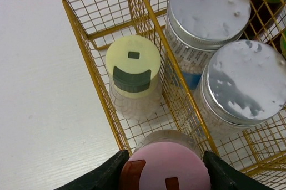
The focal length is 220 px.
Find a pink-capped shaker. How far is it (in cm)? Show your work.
Position in the image: (166, 188)
Edge pixels: (120, 182), (209, 182)
Size in pixels = 209 - 120 = 89 px
Real size ≈ 4.4 cm
Depth = focal length · real size / size in pixels = 220 · 4.4 / 89 = 10.9 cm
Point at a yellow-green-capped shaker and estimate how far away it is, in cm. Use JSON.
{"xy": [133, 66], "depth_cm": 18.0}
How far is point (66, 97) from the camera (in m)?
0.321
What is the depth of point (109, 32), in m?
0.303
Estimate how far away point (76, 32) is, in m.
0.215
